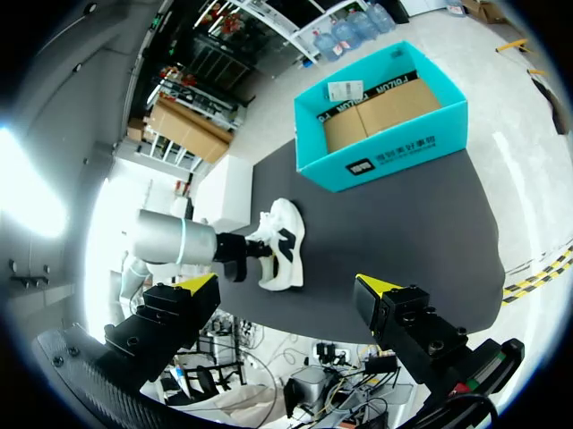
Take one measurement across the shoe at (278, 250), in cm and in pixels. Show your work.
True span ≈ 24.5 cm
Opposite edges: (270, 209), (286, 288)
Apparent span = sqrt((286 - 270)^2 + (288 - 209)^2) = 81 px
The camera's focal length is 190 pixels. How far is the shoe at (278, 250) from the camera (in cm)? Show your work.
Distance from the camera = focal length * true span / apparent span = 190 * 24.5 / 81 = 57.5 cm
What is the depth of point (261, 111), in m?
2.835
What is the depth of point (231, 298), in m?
0.769
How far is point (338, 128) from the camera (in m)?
0.559
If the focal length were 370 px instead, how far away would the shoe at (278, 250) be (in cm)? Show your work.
Distance from the camera = focal length * true span / apparent span = 370 * 24.5 / 81 = 111.9 cm
